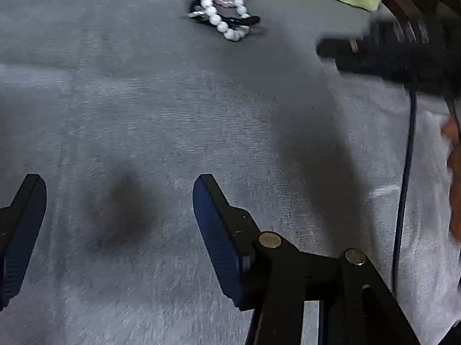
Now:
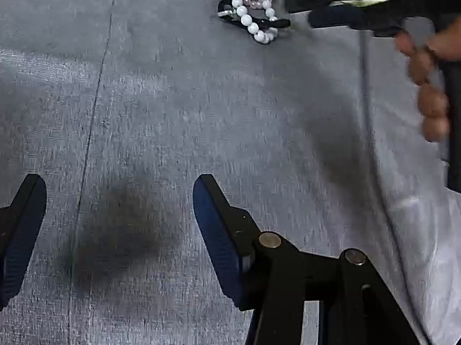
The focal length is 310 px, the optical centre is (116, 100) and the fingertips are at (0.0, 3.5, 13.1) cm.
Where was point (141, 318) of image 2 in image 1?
[113, 299]
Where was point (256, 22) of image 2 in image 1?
[226, 21]
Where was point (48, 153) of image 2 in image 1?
[29, 154]
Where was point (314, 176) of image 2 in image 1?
[285, 167]
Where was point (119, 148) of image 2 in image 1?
[92, 146]
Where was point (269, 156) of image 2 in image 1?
[238, 150]
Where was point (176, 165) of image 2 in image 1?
[143, 160]
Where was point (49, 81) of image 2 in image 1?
[30, 88]
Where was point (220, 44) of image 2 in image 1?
[191, 44]
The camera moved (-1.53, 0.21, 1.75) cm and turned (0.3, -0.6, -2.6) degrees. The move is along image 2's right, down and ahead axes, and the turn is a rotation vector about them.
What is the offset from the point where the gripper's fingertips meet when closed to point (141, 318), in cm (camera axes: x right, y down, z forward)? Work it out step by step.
In image 1: (113, 299)
Lens distortion: too large to triangulate
Estimated depth: about 11.3 cm
Right of the camera: about 1.1 cm
Down from the camera: about 9.8 cm
From the fingertips = (right, down, depth) - fingertips = (1.1, 9.8, 11.3) - (0.0, 3.5, 13.1) = (1.1, 6.3, -1.8) cm
Would the fingertips close on that exact spot? no
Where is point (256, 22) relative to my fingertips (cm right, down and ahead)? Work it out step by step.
In image 1: (226, 21)
Lens distortion: too large to triangulate
Estimated depth: about 24.2 cm
Right of the camera: about 12.1 cm
Down from the camera: about -6.7 cm
From the fingertips = (right, down, depth) - fingertips = (12.1, -6.7, 24.2) - (0.0, 3.5, 13.1) = (12.1, -10.2, 11.1) cm
Would the fingertips close on that exact spot? no
